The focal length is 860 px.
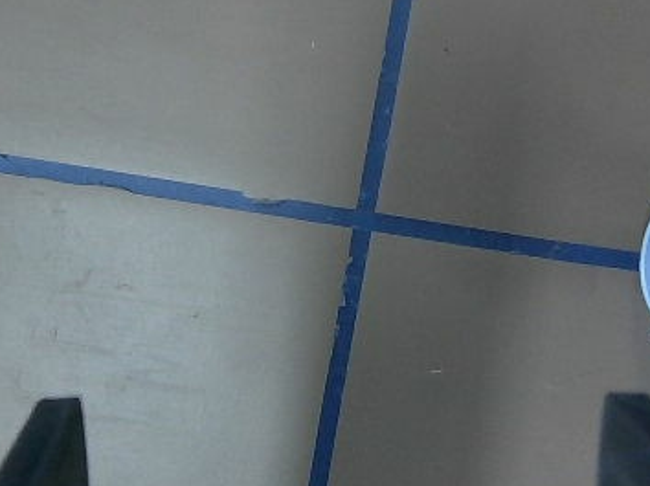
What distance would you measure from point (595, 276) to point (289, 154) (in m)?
0.170

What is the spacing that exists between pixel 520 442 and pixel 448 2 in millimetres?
232

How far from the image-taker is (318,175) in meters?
0.439

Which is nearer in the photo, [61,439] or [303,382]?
[61,439]

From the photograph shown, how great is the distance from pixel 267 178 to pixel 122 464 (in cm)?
17.4

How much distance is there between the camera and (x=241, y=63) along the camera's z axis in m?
0.429

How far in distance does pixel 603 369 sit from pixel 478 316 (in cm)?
7.1

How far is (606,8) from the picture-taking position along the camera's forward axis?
16.88 inches

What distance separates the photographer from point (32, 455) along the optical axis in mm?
121

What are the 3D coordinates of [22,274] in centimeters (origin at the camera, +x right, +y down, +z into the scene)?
(-15.9, 1.6, 44.4)

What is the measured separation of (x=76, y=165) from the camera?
0.436m

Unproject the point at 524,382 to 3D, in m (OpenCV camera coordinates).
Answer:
(0.104, 0.073, 0.459)

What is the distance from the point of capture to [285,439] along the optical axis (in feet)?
1.516

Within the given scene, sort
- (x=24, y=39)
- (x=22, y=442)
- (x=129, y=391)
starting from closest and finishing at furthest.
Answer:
(x=22, y=442) < (x=24, y=39) < (x=129, y=391)

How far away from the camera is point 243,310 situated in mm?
450

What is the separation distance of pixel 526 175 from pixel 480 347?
0.093 meters

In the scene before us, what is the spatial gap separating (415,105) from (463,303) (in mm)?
106

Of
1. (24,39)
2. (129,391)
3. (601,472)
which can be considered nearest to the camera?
(601,472)

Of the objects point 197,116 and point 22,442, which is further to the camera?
point 197,116

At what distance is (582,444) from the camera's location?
1.528ft

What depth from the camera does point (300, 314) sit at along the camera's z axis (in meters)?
0.451

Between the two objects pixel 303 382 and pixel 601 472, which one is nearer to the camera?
pixel 601 472

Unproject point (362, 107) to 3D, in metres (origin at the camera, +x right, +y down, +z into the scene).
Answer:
(0.019, -0.069, 0.434)
